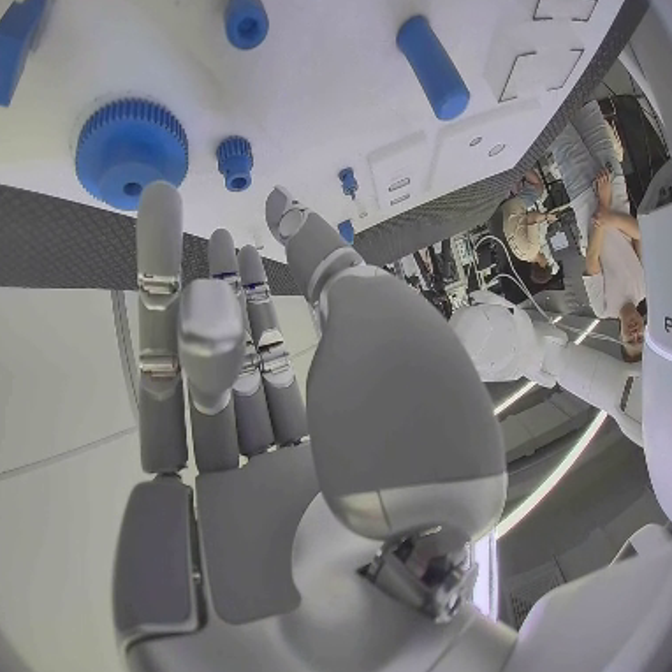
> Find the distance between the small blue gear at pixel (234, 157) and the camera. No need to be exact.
113 millimeters.
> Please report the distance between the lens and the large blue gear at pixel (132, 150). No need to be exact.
68 millimeters.
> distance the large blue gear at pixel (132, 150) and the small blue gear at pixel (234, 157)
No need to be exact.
58 millimeters.
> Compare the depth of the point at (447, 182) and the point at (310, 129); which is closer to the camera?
The point at (310, 129).
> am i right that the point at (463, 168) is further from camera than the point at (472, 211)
No.
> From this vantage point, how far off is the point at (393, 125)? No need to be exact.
148 millimeters.
